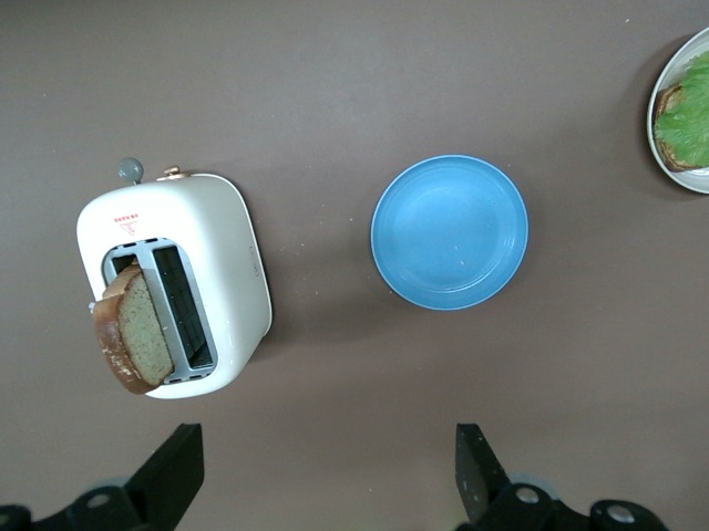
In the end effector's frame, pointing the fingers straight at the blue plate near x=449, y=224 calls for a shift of 0.13 m right and 0.09 m up.
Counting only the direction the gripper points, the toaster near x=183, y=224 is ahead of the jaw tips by 0.25 m.
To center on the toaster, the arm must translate left.
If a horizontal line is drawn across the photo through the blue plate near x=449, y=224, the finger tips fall below it.
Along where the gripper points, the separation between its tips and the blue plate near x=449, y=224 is 0.40 m.
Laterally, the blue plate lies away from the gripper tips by 0.13 m right.
